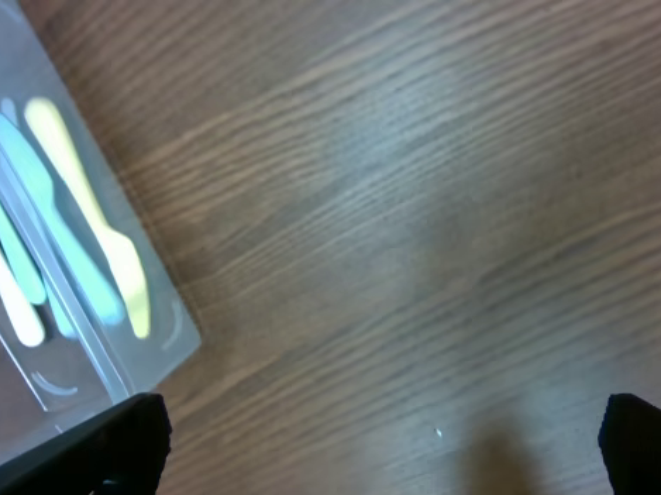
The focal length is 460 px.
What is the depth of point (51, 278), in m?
0.33
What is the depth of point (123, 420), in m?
0.08
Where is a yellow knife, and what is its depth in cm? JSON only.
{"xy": [41, 113], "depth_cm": 30.2}
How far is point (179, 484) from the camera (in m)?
0.36
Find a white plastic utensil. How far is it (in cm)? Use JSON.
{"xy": [20, 310], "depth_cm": 34.2}
